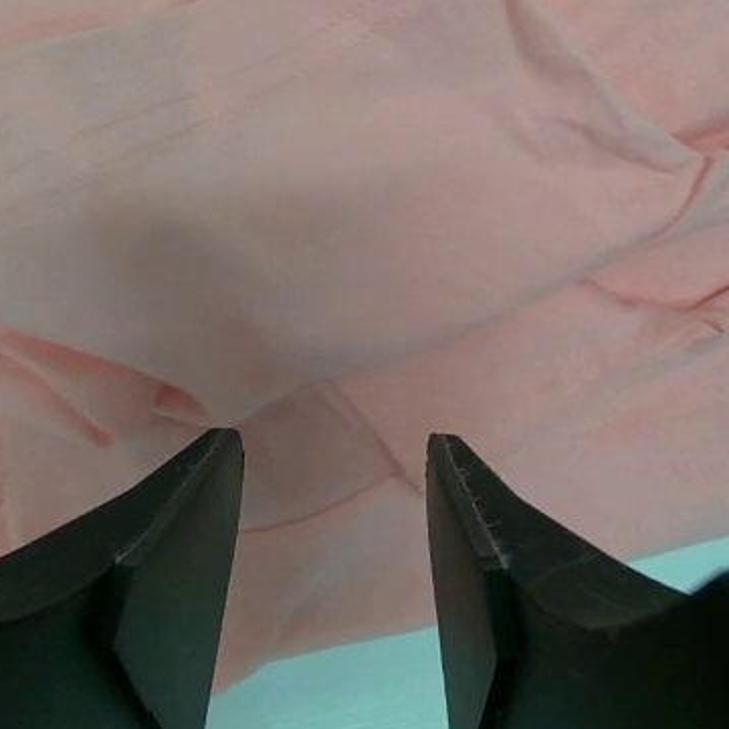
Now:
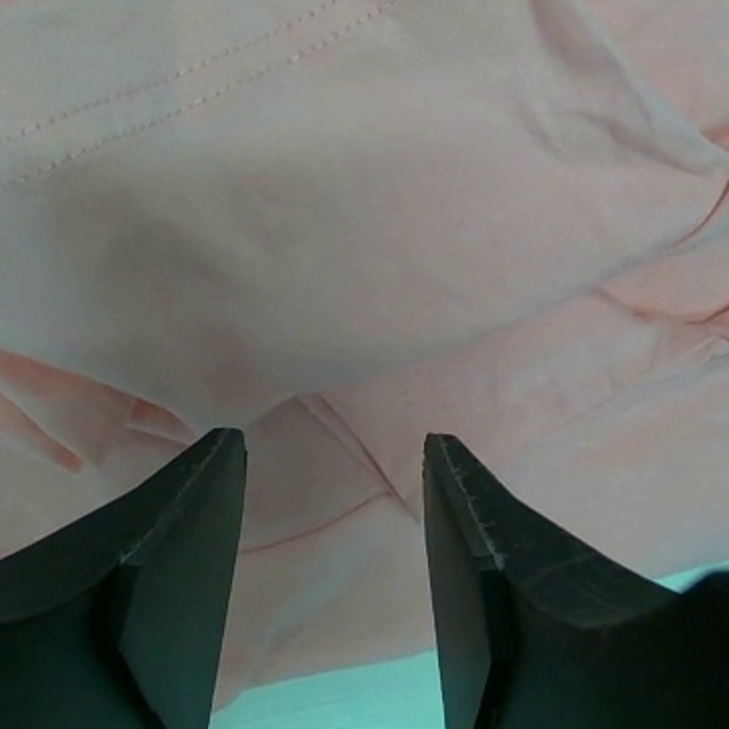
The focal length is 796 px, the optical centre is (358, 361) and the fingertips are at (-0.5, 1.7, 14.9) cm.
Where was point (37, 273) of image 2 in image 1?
[76, 270]
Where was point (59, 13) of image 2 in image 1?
[92, 40]
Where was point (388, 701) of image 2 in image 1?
[409, 673]
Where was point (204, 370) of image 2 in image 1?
[221, 358]
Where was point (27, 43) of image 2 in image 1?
[64, 67]
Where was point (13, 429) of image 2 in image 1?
[51, 412]
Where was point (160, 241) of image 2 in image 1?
[180, 242]
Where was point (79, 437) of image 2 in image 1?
[111, 418]
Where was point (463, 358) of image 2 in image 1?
[462, 346]
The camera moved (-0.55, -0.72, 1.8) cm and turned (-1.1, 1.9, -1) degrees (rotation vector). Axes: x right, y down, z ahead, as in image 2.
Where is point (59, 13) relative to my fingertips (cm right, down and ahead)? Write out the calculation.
Same point in image 1: (92, 40)
Lens distortion: small
With the camera's turn undone = (92, 40) rotated by (1.1, -1.9, 1) degrees = (66, 13)
Disparity in x = 66 - 59 = 7 px, too small to triangulate
Estimated depth: about 15.3 cm
Right of the camera = (x - centre x) * depth / focal length = (59 - 358) * 15.3 / 796 = -5.7 cm
Down from the camera = (y - centre y) * depth / focal length = (13 - 361) * 15.3 / 796 = -6.7 cm
Offset = (right, down, depth) - fingertips = (-5.7, -6.7, 15.3) - (-0.5, 1.7, 14.9) = (-5.2, -8.4, 0.4) cm
Is that point where the fingertips would close? no
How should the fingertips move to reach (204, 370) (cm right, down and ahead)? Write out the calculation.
Same point in image 1: (221, 358)
Lens distortion: small
With the camera's turn undone = (221, 358) rotated by (1.1, -1.9, 1) degrees = (194, 340)
Disparity in y = 340 - 370 = -30 px
Pixels from centre = 340 - 361 = -21 px
Depth = (focal length * move down - pixels from centre * move ahead) / disparity = (796 * (-0.72) - (-21) * 1.8) / (-30) = (-573.12 - (-37.8)) / (-30) = -535.32 / (-30) = 17.8 cm
Right of the camera = (x - centre x) * depth / focal length = (204 - 358) * 17.8 / 796 = -3.4 cm
Down from the camera = (y - centre y) * depth / focal length = (370 - 361) * 17.8 / 796 = 0.2 cm
Offset = (right, down, depth) - fingertips = (-3.4, 0.2, 17.8) - (-0.5, 1.7, 14.9) = (-2.9, -1.5, 2.9) cm
Is that point where the fingertips would close? no
